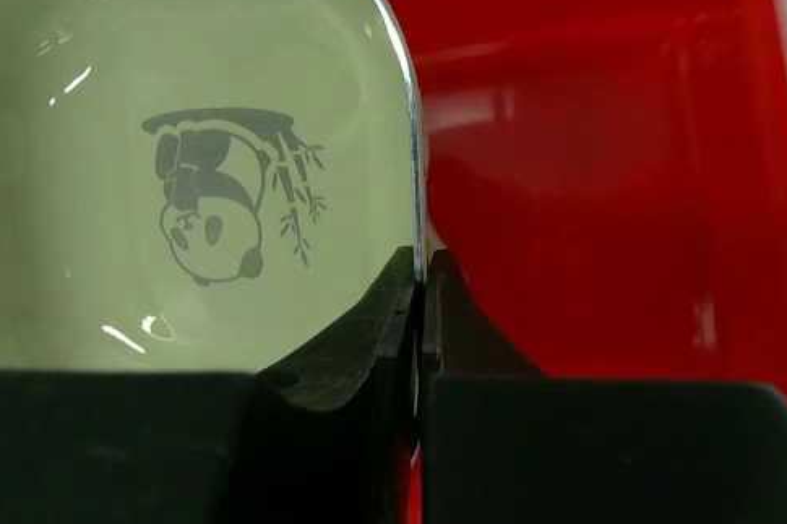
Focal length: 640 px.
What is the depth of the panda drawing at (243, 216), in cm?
17.6
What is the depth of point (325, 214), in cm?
17.2
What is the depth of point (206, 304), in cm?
18.0
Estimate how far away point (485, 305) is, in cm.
29.3
